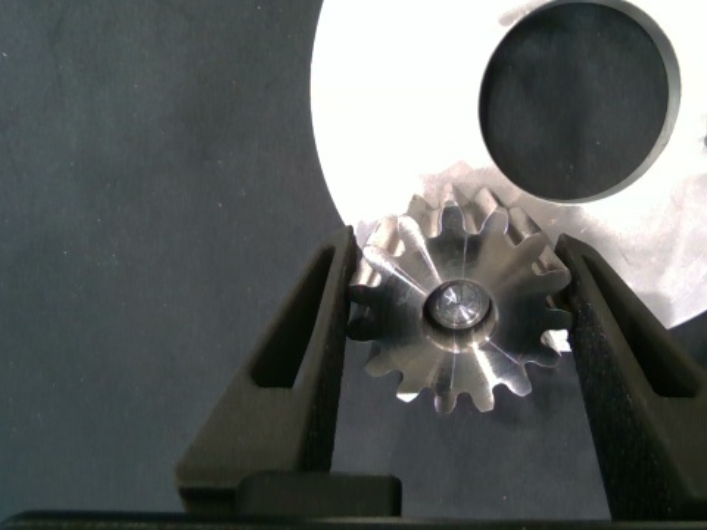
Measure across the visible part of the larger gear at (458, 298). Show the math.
Physical span ≈ 4.3 cm
Opposite edges: (352, 298), (550, 298)
Apparent span = 550 - 352 = 198 px
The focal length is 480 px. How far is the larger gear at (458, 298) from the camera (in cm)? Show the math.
Depth = focal length × physical span / apparent span = 480 × 4.3 / 198 = 10.4 cm
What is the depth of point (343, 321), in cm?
10.3
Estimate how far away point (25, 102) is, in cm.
13.0
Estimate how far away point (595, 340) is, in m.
0.093
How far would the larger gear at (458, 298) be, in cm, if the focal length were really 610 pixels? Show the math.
Depth = focal length × physical span / apparent span = 610 × 4.3 / 198 = 13.2 cm
